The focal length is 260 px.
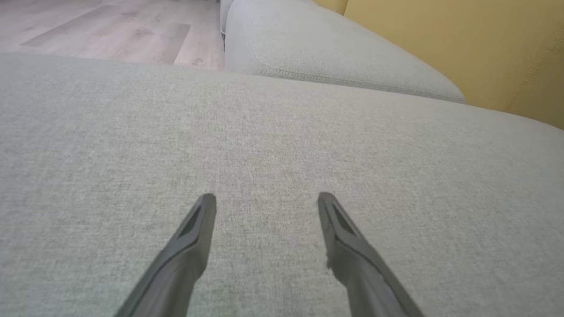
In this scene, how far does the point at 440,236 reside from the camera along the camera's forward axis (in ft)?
0.518

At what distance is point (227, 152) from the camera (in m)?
0.178

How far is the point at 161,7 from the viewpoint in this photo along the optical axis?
7.789ft

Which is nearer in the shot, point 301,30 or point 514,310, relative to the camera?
point 514,310

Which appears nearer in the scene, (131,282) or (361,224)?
(131,282)

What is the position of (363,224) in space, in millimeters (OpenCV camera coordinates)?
(47, 38, 151)

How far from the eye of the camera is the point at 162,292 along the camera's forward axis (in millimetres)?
62

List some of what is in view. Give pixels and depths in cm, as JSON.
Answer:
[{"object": "light wooden floor", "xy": [84, 20], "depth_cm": 165.6}, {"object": "cushion", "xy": [84, 147], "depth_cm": 15.4}]

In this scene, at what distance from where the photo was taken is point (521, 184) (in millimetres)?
231

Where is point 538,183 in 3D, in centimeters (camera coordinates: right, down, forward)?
(23.2, 2.3, 24.0)

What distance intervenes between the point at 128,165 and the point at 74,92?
0.116 metres

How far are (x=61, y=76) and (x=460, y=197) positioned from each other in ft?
1.153

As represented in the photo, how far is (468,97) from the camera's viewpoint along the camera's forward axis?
2.368ft

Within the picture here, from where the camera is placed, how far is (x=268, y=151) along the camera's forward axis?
0.188 m

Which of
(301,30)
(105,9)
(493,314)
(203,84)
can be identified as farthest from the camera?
(105,9)

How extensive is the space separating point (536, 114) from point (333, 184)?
2.463 feet

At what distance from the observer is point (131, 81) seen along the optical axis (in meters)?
0.245

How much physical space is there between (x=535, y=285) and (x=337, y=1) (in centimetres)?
172.3
